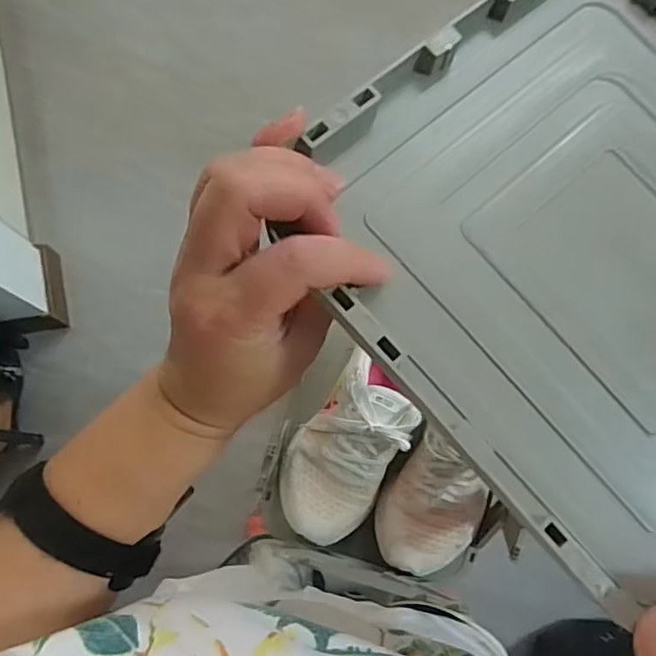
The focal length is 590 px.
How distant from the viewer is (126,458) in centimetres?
27.4

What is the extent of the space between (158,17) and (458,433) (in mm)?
1634

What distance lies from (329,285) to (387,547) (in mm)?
402

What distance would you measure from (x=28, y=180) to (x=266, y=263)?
4.415 feet

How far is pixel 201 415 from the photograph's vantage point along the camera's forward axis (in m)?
0.273

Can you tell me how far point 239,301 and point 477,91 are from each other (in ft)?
0.503

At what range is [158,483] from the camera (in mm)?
278

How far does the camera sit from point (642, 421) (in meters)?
0.243

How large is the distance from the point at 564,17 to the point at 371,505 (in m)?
0.424

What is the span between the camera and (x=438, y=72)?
0.957 feet

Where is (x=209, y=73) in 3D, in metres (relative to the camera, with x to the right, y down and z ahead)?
(-0.292, -0.594, 1.649)

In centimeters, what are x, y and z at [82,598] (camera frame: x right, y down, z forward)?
(-12.1, 13.5, 27.2)

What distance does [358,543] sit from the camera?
0.576 meters

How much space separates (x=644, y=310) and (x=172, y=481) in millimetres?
230

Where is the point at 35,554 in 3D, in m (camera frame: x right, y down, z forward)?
(-0.139, 0.109, 0.266)

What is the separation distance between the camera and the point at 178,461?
0.281 meters

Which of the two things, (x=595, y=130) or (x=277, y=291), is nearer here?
(x=277, y=291)

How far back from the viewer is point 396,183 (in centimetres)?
26.9

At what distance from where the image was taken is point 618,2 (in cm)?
32.3

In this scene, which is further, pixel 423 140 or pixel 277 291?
pixel 423 140
